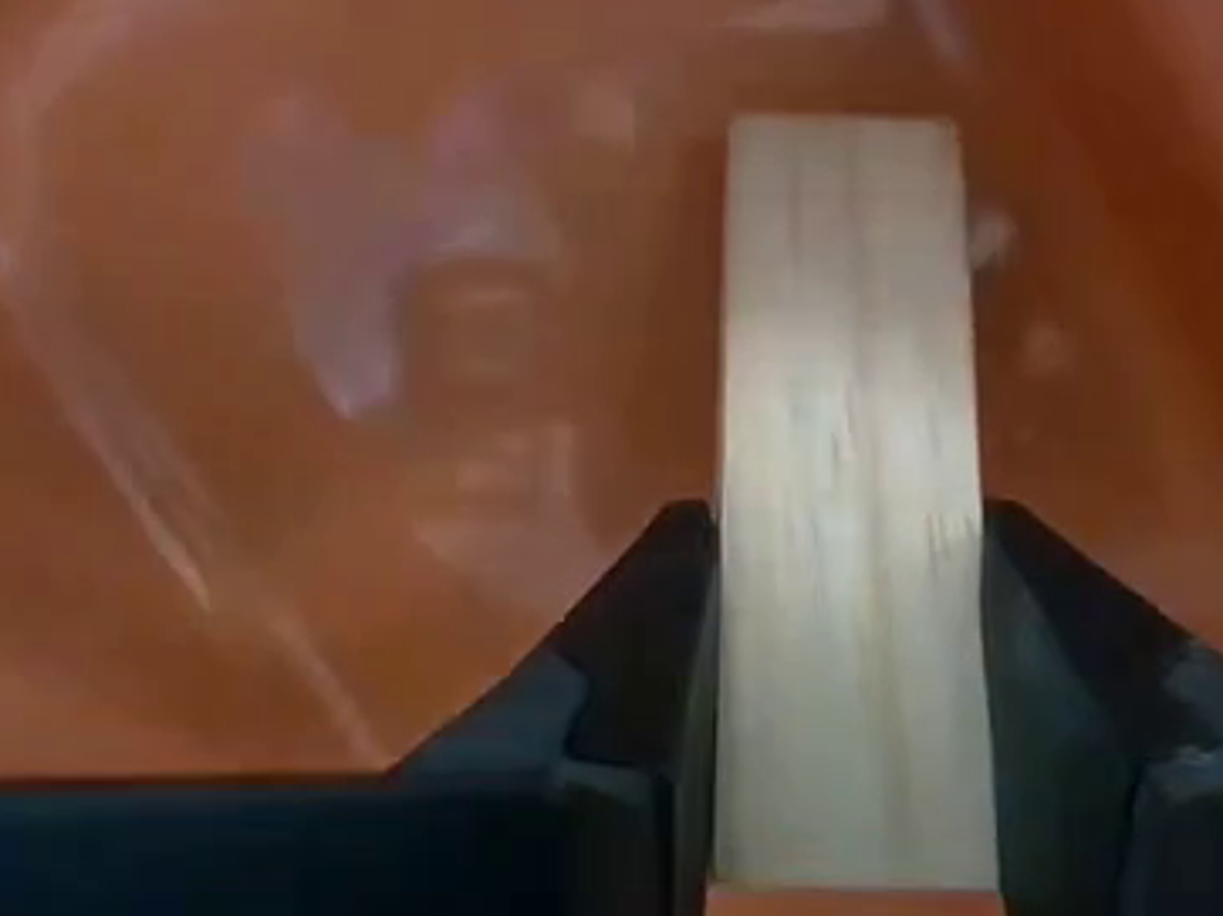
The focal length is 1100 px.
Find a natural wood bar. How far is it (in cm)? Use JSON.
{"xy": [836, 518], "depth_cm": 9.8}
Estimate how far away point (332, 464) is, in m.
0.142
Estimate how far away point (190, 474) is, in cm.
14.2
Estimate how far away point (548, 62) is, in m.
0.130
